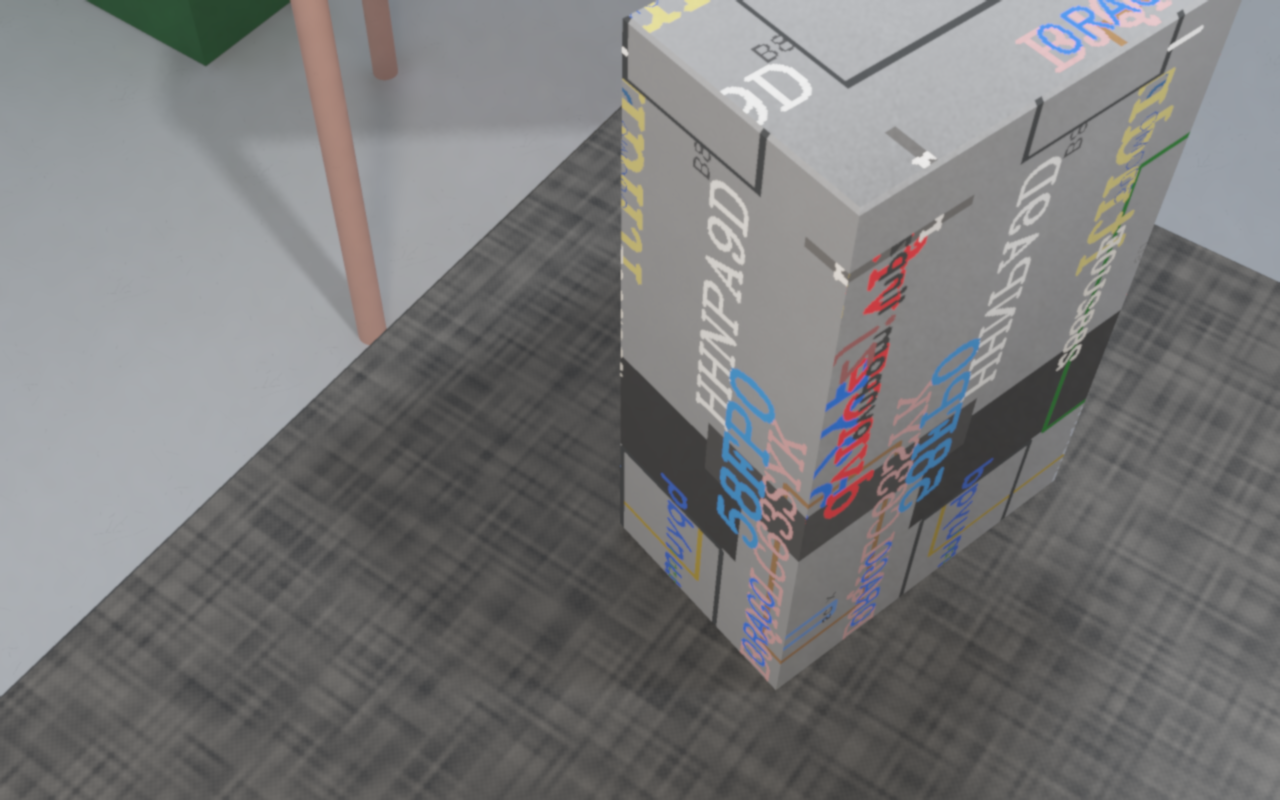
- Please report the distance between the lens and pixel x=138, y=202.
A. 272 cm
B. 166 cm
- B. 166 cm
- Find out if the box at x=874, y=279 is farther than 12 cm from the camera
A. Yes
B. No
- A. Yes
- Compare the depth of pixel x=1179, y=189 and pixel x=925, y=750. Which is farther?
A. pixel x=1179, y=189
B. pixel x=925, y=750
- A. pixel x=1179, y=189
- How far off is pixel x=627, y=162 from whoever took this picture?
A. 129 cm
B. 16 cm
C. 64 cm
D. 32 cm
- D. 32 cm
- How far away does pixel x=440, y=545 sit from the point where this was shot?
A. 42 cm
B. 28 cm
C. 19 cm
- A. 42 cm
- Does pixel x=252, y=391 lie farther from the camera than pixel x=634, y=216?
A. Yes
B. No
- A. Yes
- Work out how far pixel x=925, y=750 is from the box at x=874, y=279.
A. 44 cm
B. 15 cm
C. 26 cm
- B. 15 cm
